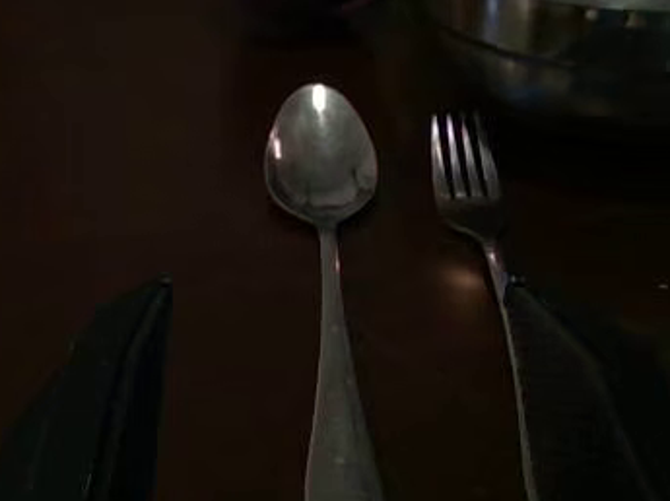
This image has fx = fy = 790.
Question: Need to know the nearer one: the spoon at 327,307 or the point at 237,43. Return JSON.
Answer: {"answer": "spoon at 327,307"}

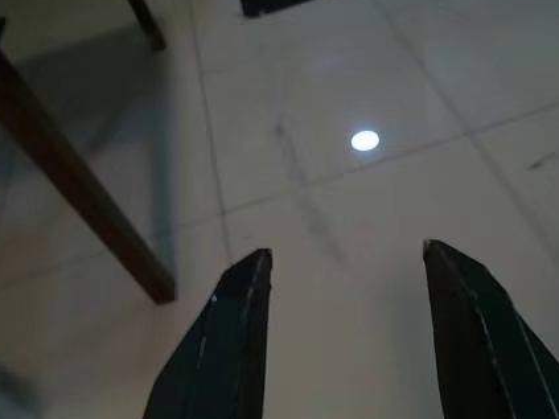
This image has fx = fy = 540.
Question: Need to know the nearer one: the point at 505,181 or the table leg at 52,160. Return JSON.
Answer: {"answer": "table leg at 52,160"}

